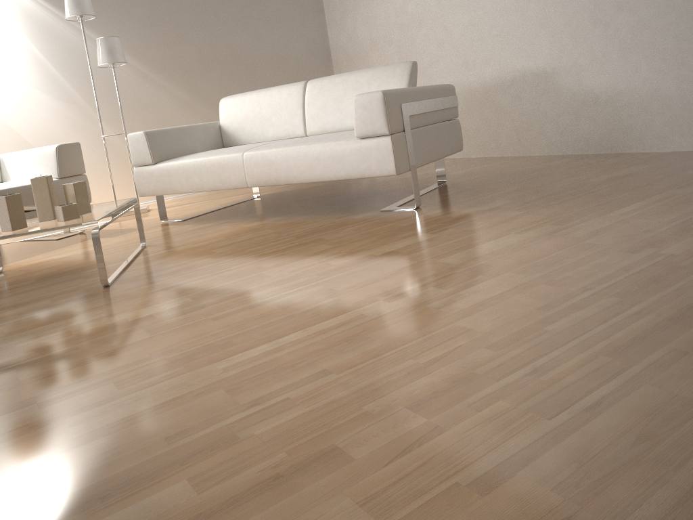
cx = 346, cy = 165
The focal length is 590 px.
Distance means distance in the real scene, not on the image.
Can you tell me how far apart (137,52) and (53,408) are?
4248 millimetres

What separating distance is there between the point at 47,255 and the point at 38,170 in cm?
75

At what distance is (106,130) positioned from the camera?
16.0 feet

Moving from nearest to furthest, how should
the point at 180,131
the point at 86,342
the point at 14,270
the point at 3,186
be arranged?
the point at 86,342 → the point at 14,270 → the point at 3,186 → the point at 180,131

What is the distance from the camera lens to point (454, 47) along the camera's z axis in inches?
183

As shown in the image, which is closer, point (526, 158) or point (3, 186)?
point (3, 186)

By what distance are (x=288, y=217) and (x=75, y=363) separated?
1770 millimetres

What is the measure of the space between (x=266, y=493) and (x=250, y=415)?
9.4 inches

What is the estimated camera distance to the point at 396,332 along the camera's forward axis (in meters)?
1.33

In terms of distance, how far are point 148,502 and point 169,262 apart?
1691mm

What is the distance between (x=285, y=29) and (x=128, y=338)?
181 inches

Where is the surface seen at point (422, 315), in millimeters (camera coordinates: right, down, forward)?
(181, 357, 1412)

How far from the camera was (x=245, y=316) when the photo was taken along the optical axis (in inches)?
63.3

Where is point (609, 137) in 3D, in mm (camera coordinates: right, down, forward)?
(1645, -171, 3707)

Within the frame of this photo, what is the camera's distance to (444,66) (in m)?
4.78

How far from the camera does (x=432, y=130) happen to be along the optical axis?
306 cm

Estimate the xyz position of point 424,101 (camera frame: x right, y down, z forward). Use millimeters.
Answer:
(395, -319, 2994)

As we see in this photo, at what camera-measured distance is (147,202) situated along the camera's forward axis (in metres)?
5.05

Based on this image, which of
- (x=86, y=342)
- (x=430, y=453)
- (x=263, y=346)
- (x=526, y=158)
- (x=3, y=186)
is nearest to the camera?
(x=430, y=453)

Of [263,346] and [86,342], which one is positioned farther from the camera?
[86,342]

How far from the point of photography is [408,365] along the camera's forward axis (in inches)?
45.4

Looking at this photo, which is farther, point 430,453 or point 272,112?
point 272,112

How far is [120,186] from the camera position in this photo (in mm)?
4931
